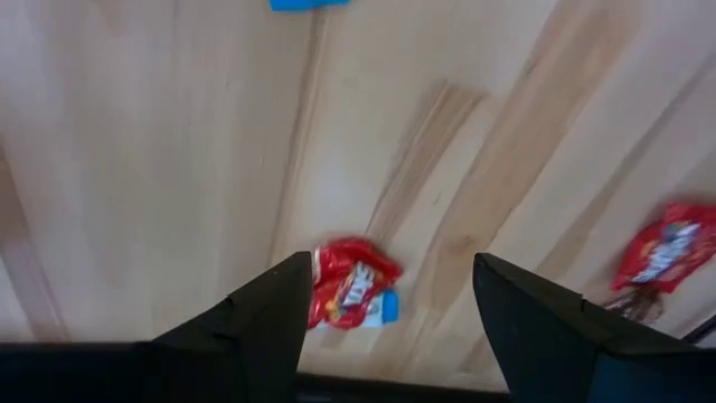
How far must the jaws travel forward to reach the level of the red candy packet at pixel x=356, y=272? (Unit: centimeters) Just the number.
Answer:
10.2
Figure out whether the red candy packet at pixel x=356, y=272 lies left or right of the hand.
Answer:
left
